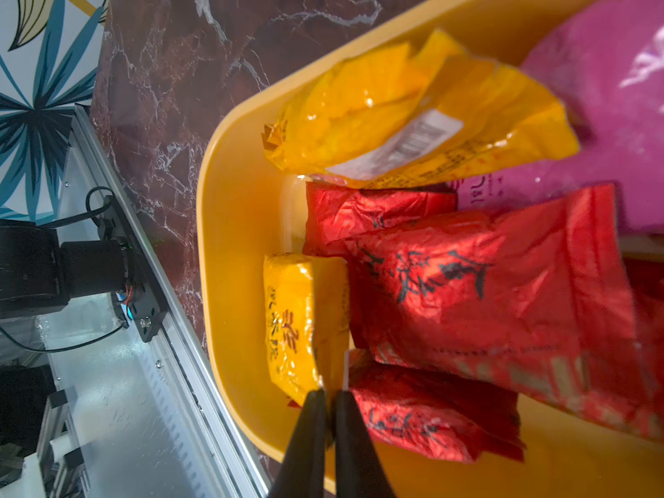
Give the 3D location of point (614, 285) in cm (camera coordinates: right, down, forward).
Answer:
(7.0, 0.8, 7.1)

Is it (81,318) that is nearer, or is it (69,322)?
(81,318)

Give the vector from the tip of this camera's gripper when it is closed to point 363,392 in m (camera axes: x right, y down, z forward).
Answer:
(0.014, 0.006, 0.021)

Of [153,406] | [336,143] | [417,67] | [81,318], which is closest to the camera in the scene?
[417,67]

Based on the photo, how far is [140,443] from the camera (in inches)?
15.51

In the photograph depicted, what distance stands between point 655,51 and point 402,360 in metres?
0.104

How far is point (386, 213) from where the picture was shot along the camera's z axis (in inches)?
4.65

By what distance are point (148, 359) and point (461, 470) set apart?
0.387m

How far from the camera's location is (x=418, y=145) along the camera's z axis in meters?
0.081

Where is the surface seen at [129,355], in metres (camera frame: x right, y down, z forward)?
(-0.292, 0.142, 0.399)

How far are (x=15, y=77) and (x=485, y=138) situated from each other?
0.646 metres

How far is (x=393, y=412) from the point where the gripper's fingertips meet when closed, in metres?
0.029

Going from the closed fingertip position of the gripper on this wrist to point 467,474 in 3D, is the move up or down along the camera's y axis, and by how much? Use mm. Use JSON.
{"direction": "down", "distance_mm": 32}

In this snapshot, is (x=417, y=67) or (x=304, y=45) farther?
(x=304, y=45)

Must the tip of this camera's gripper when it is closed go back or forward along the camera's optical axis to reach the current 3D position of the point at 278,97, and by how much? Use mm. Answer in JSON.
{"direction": "forward", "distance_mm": 26}

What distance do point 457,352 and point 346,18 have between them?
18.6 centimetres

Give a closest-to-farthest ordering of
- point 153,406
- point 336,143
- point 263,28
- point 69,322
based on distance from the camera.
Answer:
point 336,143 < point 263,28 < point 153,406 < point 69,322

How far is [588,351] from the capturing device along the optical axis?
77mm

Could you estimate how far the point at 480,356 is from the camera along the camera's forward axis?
0.091 m

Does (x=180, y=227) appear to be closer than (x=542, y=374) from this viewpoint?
No

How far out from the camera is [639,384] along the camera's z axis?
7.6cm

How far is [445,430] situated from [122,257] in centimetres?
39.0

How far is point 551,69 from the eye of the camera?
0.256 ft

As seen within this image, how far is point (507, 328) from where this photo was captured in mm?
87

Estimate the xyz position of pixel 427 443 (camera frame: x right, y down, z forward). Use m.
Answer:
(0.035, 0.066, 0.104)

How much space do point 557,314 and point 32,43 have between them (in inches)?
25.98

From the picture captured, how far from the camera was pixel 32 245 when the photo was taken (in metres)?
0.269
